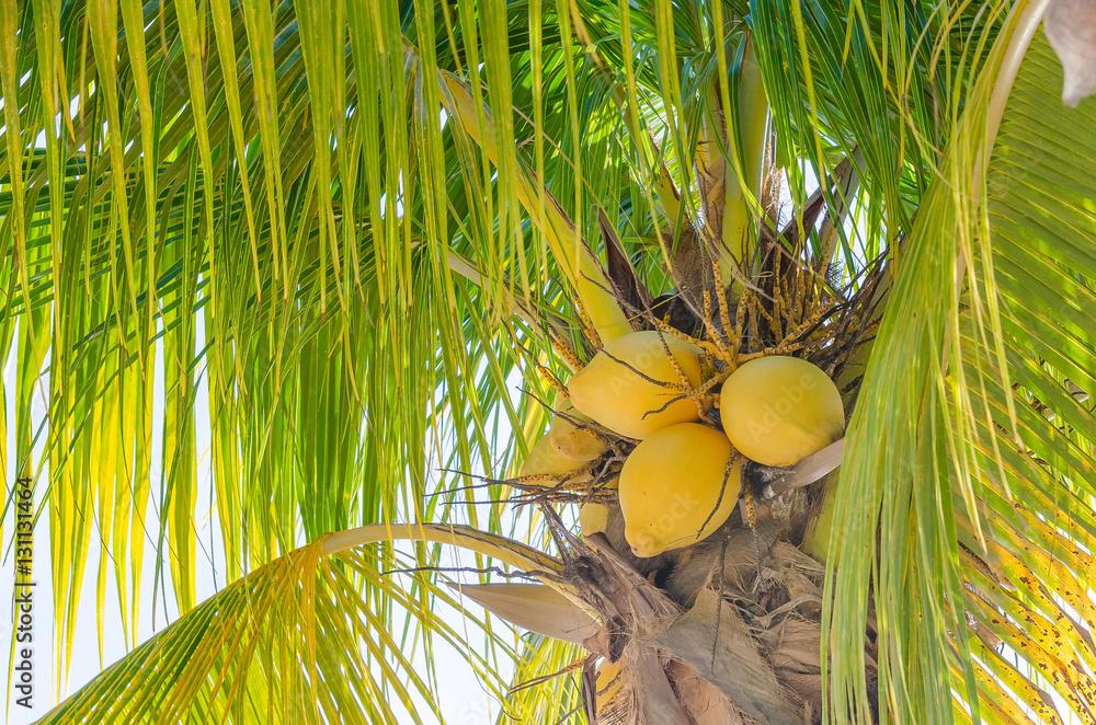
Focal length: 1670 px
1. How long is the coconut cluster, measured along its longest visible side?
roughly 0.49 metres
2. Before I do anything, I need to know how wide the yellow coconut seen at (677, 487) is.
roughly 0.17 metres
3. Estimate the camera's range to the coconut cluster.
roughly 2.51 metres
